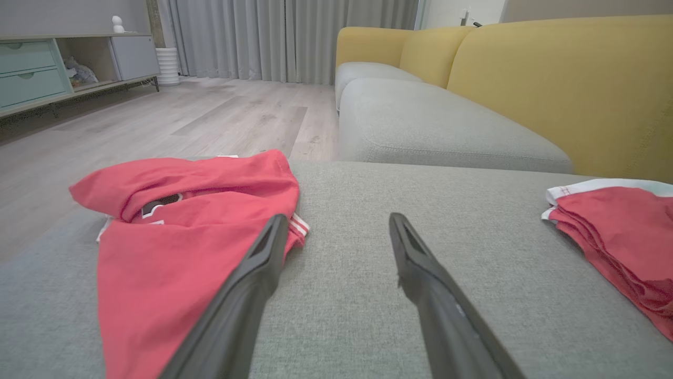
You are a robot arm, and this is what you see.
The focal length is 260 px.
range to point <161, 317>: 14 centimetres
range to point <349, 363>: 14 centimetres
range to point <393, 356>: 15 centimetres
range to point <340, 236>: 23 centimetres
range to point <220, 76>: 335 centimetres
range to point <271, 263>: 8 centimetres
